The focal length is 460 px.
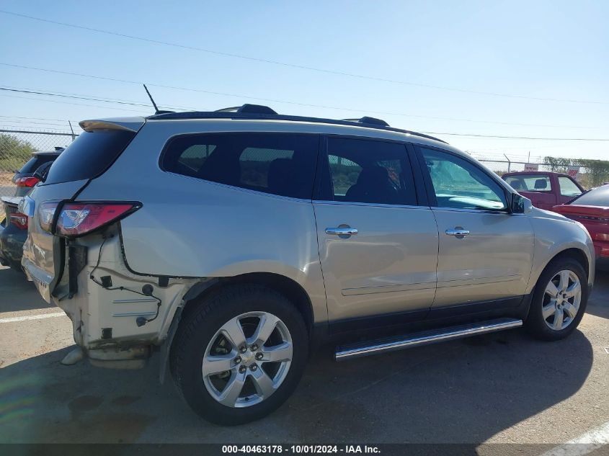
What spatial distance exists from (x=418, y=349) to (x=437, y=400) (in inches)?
36.7

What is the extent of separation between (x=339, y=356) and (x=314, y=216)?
965 millimetres

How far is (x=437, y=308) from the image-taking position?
3656 millimetres

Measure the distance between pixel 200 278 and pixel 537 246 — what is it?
10.1 ft

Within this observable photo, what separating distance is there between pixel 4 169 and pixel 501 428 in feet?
52.8

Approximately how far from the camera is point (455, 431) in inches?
113

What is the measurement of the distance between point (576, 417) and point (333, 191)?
225cm

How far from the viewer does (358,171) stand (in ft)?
11.1

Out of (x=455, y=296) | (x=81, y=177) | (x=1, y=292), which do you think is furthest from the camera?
(x=1, y=292)

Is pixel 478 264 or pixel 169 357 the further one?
pixel 478 264

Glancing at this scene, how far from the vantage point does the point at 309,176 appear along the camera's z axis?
3141mm

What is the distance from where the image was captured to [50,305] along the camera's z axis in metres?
5.05

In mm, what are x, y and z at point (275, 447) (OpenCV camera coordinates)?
(-169, 1285, 2660)

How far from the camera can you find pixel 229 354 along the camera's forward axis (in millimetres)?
2799

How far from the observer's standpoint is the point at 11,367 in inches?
141

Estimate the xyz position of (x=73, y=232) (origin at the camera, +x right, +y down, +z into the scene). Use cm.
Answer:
(-126, 2, 249)

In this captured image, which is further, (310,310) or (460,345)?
(460,345)

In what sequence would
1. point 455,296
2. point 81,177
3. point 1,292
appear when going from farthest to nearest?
point 1,292
point 455,296
point 81,177

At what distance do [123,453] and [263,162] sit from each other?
1921 mm

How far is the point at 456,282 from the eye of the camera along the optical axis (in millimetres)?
3664

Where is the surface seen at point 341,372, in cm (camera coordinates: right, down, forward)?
(30, 117, 369)

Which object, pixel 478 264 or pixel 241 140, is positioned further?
pixel 478 264

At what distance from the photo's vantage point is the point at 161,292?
2.57 m
